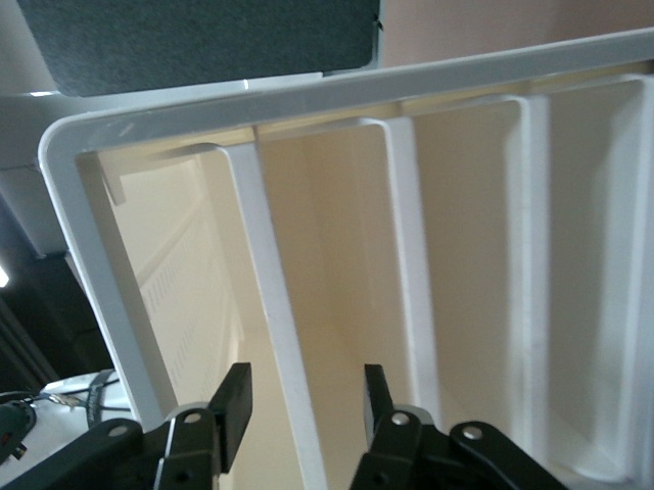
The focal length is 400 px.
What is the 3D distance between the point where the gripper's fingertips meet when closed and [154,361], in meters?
0.069

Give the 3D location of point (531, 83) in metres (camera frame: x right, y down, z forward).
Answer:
(0.091, -0.075, 0.177)

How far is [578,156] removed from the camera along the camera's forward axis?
0.222 metres

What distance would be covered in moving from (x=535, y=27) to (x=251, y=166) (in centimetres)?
26.8

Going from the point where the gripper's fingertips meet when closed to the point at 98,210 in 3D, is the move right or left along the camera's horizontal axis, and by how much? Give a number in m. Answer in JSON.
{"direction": "left", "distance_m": 0.079}

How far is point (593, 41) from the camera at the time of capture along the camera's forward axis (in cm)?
16.9

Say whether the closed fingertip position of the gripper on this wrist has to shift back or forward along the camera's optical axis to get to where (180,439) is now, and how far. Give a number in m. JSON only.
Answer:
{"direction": "back", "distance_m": 0.060}

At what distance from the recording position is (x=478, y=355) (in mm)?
258

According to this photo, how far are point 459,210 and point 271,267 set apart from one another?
0.115 m

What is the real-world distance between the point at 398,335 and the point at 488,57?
0.140m

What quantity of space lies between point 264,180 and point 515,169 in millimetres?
127

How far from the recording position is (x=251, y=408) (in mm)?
168

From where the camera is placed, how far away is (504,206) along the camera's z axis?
213 mm

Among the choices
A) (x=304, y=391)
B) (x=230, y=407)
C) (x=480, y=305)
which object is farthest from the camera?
(x=480, y=305)

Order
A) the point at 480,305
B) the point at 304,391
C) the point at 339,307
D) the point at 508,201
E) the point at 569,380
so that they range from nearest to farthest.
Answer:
1. the point at 304,391
2. the point at 508,201
3. the point at 480,305
4. the point at 569,380
5. the point at 339,307

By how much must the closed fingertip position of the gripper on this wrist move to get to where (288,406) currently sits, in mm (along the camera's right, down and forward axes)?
(-10, 15, 30)

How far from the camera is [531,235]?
0.659 feet

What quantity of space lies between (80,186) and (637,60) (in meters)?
0.243

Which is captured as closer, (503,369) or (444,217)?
(444,217)

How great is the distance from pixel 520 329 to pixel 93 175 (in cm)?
22.3

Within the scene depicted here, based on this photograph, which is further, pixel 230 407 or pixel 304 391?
pixel 304 391

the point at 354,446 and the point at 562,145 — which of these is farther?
the point at 354,446

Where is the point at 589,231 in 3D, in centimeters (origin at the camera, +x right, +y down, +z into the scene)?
(15.9, -1.1, 24.1)

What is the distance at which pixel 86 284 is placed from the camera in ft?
0.495

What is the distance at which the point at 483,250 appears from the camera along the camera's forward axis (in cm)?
22.8

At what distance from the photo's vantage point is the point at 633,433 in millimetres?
250

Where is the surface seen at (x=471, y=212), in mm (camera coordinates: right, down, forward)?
(79, -21, 222)
